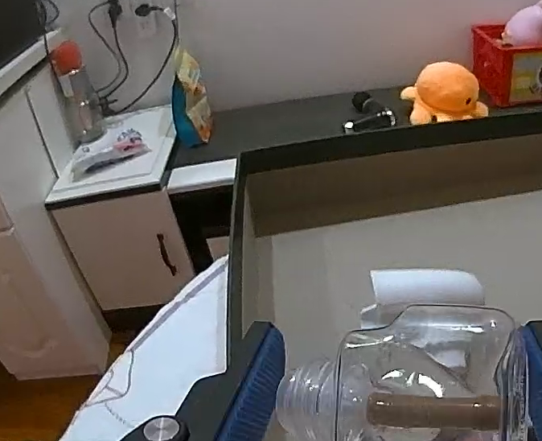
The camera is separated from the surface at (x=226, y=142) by 46.2 in.
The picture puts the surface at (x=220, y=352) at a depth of 10.7 in.
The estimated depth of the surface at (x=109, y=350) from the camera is 49.3 in.
